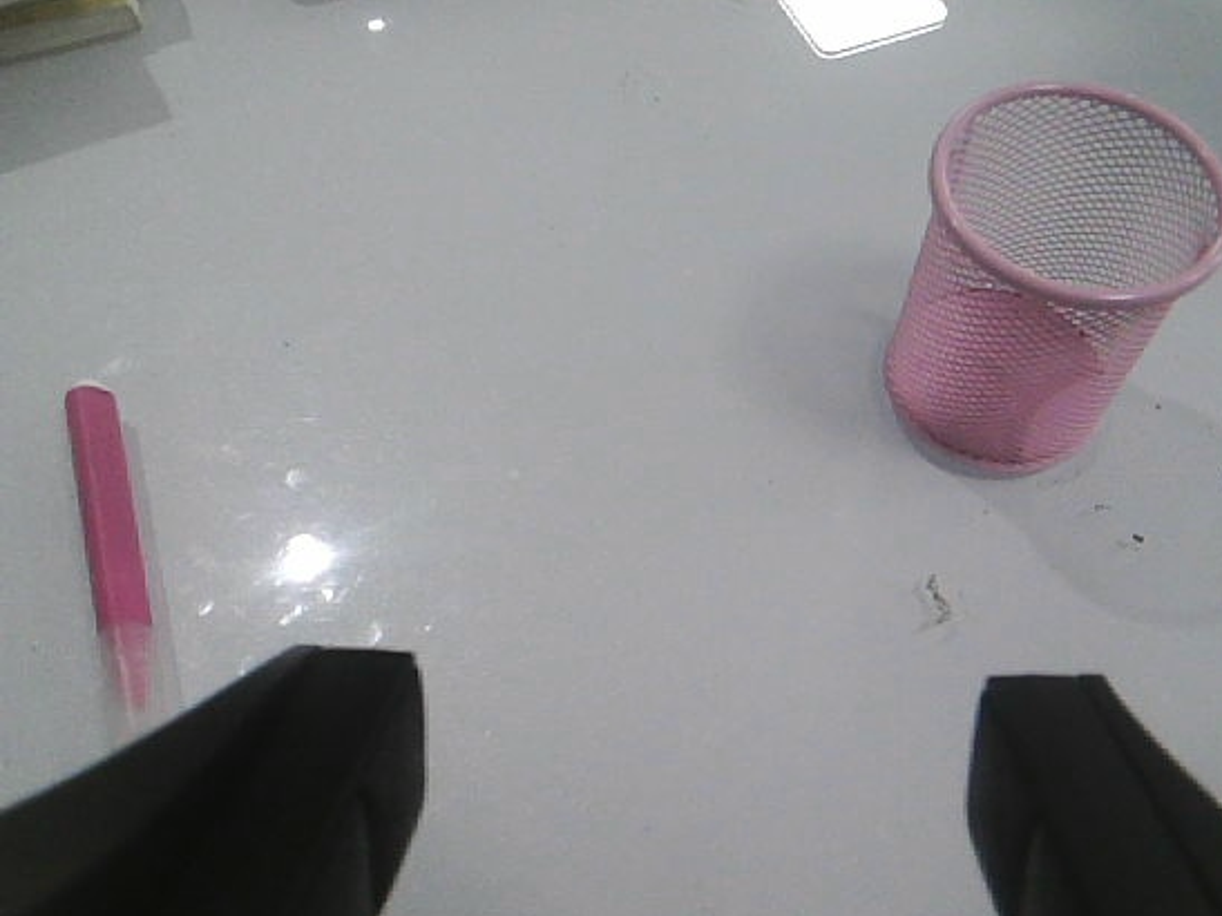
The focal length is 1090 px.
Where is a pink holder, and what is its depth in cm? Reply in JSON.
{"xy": [1084, 208], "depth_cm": 36.2}
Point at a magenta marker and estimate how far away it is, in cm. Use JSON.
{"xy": [97, 439], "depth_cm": 36.7}
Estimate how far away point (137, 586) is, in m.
0.347
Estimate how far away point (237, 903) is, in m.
0.076
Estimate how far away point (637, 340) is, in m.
0.409
